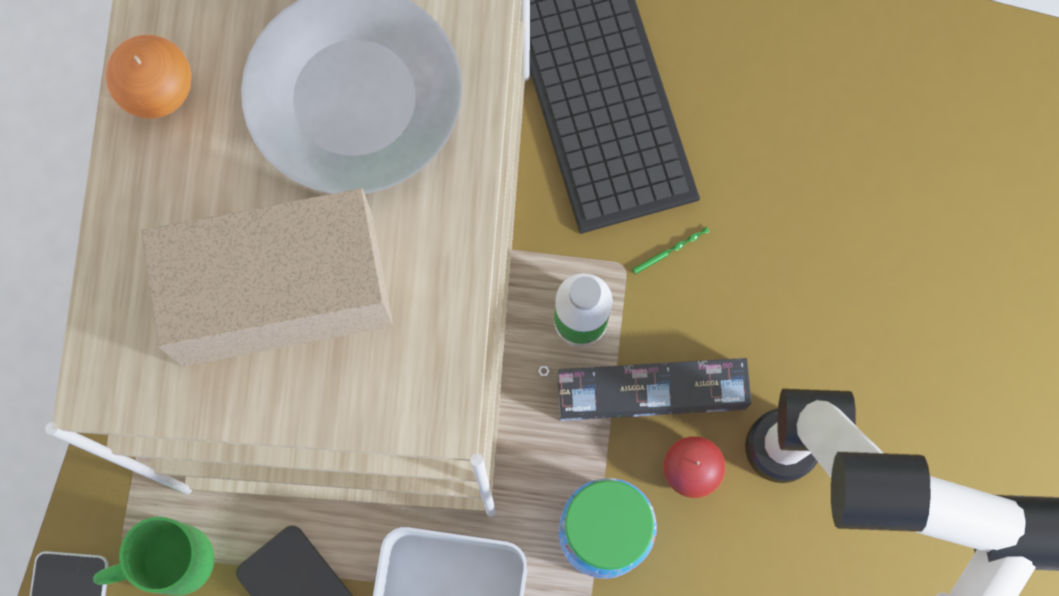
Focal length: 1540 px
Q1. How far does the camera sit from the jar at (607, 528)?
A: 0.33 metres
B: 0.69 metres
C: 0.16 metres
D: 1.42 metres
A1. D

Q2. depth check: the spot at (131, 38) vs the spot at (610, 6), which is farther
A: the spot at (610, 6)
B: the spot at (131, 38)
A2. A

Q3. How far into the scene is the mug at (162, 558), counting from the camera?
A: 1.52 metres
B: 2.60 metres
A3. A

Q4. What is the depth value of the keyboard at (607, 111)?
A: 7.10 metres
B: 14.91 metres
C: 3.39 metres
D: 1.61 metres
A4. D

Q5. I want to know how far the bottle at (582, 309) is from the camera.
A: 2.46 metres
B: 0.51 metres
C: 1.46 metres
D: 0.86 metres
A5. C

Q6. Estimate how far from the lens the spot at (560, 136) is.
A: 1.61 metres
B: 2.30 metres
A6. A

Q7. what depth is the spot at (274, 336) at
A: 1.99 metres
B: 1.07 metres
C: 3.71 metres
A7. B

